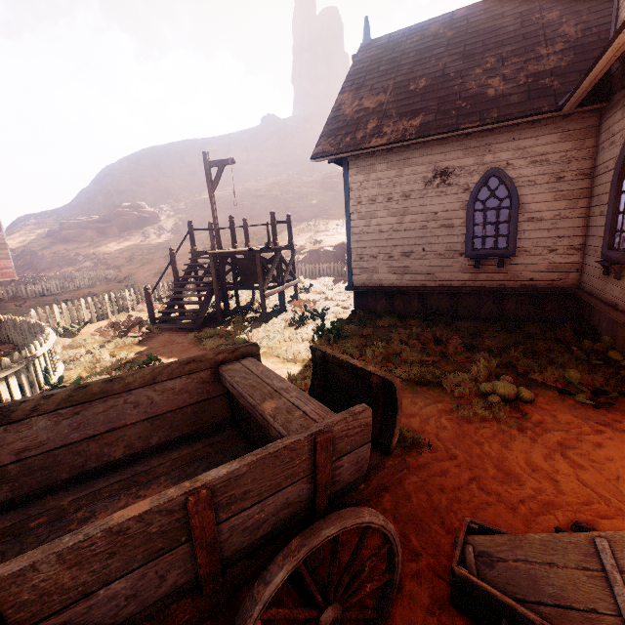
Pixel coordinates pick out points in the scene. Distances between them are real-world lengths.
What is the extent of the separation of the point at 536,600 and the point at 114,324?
35.1 ft

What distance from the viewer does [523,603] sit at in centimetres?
206

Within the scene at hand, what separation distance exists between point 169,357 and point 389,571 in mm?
6955

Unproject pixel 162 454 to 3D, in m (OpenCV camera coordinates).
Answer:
(-1.21, 1.15, 2.53)

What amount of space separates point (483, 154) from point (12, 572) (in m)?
9.99

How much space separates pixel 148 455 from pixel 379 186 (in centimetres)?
894

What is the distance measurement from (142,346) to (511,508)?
866 cm

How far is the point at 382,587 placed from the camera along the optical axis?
205cm

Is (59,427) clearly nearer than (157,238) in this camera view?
Yes

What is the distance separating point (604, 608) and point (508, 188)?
8.43 m

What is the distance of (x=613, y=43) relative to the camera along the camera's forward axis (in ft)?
13.9

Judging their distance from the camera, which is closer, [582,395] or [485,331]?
[582,395]

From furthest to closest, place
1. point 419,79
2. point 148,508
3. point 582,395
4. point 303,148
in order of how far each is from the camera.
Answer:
point 303,148, point 419,79, point 582,395, point 148,508

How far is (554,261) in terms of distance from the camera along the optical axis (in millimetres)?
7816

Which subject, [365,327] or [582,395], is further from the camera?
[365,327]

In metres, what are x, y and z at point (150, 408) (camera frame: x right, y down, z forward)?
(-1.34, 0.80, 2.59)

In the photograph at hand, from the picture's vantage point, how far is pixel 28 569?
39.3 inches

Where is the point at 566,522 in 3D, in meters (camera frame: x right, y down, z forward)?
(2.24, 1.85, 2.75)

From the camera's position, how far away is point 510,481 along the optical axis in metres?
3.26

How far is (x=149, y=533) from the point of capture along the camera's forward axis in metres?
1.20

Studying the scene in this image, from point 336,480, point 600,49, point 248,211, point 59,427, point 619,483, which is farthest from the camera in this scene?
point 248,211

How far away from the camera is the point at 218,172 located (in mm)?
10102

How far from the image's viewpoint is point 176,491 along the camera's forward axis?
125 centimetres
